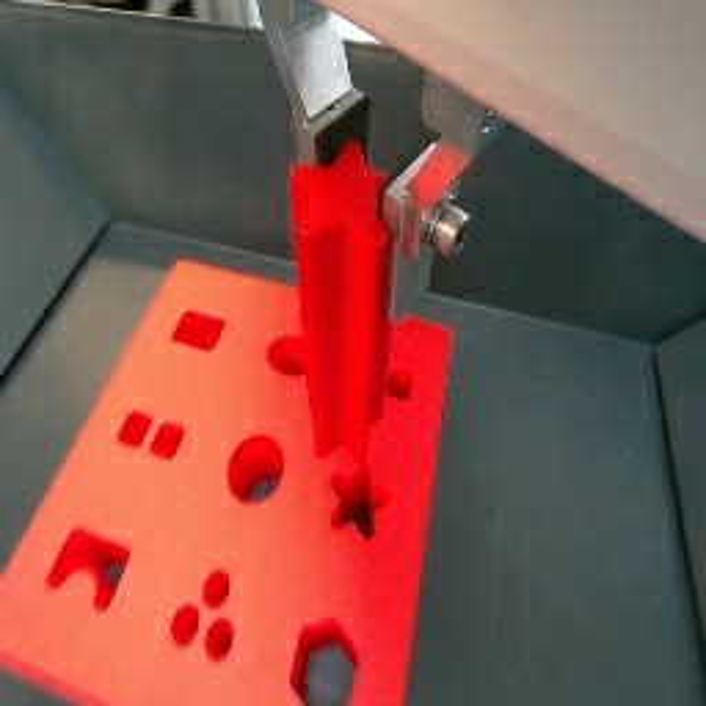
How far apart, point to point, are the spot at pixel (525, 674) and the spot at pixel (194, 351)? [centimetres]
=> ~26.8 centimetres
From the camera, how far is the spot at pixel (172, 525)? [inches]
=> ~10.0 inches
